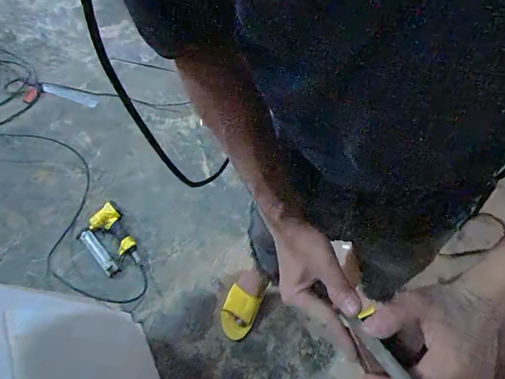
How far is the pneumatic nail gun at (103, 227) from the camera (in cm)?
122.9
